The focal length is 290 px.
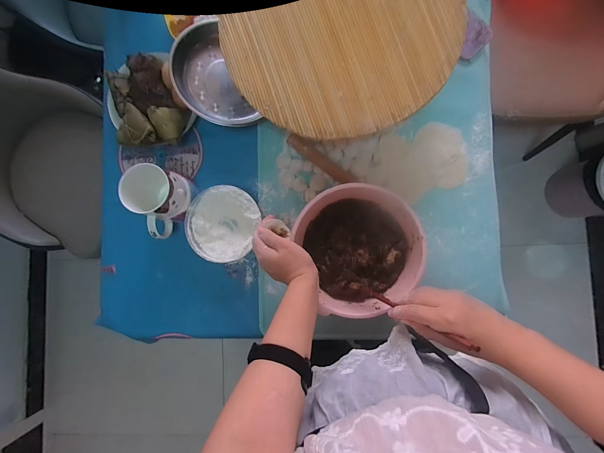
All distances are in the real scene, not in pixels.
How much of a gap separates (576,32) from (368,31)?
0.892 m

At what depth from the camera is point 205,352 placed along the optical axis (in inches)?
69.89

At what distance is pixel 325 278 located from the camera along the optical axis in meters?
0.511

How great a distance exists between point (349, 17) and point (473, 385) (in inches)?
21.89

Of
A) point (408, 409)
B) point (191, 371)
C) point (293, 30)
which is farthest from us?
point (191, 371)

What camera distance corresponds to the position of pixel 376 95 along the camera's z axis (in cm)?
46.2

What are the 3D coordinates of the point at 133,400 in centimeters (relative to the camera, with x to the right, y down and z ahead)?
(-87.1, 90.0, 148.4)

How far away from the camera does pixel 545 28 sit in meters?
0.920

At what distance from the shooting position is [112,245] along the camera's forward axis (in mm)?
581

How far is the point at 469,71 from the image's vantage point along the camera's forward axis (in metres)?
0.581

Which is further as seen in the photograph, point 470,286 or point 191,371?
point 191,371

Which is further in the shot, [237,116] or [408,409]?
[237,116]

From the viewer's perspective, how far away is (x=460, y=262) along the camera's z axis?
55.1 cm

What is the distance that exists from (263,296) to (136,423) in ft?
4.886

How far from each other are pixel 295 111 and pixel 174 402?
179.4cm

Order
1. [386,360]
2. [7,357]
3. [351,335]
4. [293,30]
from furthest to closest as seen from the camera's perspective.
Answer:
[7,357]
[351,335]
[293,30]
[386,360]

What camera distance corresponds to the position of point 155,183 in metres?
0.512

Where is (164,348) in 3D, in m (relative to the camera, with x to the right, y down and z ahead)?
(-0.783, 0.692, 1.632)

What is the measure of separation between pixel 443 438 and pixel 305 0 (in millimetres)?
602

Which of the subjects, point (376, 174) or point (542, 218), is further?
point (542, 218)

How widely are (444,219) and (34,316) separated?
1.572m

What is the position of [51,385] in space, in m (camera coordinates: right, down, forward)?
(-1.115, 0.708, 1.277)

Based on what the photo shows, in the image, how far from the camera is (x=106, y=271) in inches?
22.54
